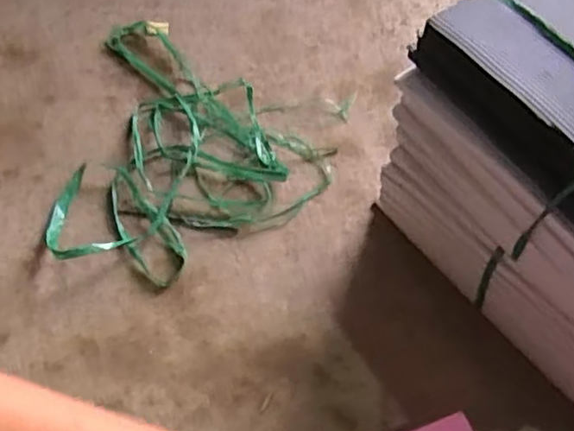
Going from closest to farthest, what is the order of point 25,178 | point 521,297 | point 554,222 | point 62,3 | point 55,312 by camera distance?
point 554,222, point 521,297, point 55,312, point 25,178, point 62,3

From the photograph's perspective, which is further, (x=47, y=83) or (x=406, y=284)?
(x=47, y=83)

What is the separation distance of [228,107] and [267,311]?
253mm

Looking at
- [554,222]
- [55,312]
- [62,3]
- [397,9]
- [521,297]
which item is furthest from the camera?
[397,9]

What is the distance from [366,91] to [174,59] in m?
0.228

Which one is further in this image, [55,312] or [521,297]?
[55,312]

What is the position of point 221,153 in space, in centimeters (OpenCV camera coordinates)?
(-6.9, -6.6, 69.9)

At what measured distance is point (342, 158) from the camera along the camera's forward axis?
0.709m

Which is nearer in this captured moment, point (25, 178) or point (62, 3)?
point (25, 178)

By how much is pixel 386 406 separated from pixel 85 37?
0.527 m

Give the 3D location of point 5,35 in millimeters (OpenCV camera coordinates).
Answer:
(-333, -213, 782)

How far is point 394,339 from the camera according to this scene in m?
0.591

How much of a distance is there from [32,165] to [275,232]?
0.853 feet

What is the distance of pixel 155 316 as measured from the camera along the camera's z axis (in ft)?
1.946

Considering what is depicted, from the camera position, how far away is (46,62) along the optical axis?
0.739 metres

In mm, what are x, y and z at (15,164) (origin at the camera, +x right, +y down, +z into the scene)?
(-279, -53, 682)

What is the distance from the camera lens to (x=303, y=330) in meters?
0.594

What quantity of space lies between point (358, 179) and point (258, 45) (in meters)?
0.227

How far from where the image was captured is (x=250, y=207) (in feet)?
2.157

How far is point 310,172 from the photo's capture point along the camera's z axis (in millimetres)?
693

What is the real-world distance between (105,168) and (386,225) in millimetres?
287

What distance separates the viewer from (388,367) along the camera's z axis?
579 millimetres

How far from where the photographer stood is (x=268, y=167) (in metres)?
0.687
